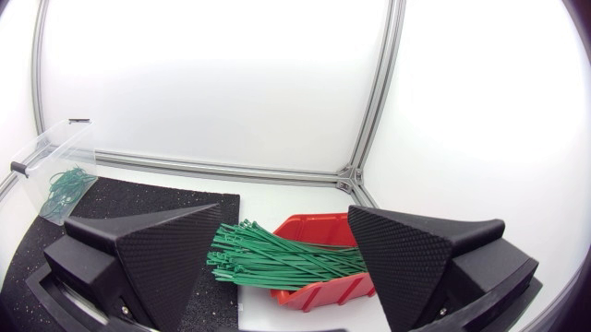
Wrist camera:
> please estimate depth for the point at (332, 302)
Measure in mm. Roughly is fine. Number only.
317
> Is the separation between the point at (304, 74) and the camera under 300 mm?
Nope
> How much distance lies between the point at (332, 302) and the point at (261, 133), point to point, in mm? Roughly is fine. Number only.
486
